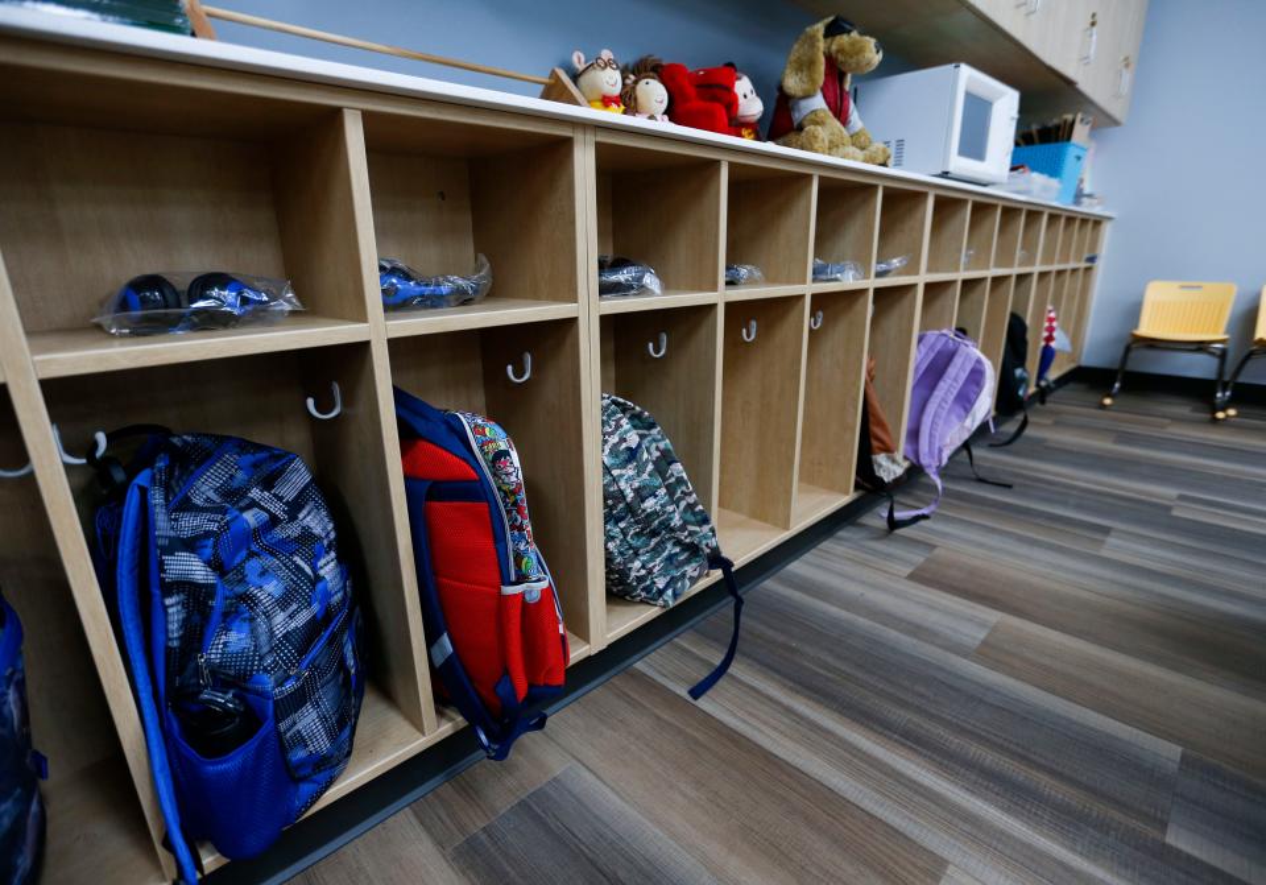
**Question:** How much distance lies between the black backpack at [1014, 376] and the purple backpack at [946, 409], point to point?
**Answer:** Estimated: 2.4 feet.

**Question:** Please tell me the depth of the purple backpack at [946, 409] as seen from the camera.
**Answer:** I'd estimate 5.9 feet.

**Question:** Which is the closer of the two, the point at [301, 706] or the stuffed doll with hat at [827, 94]?
**Answer:** Looks like the point at [301, 706].

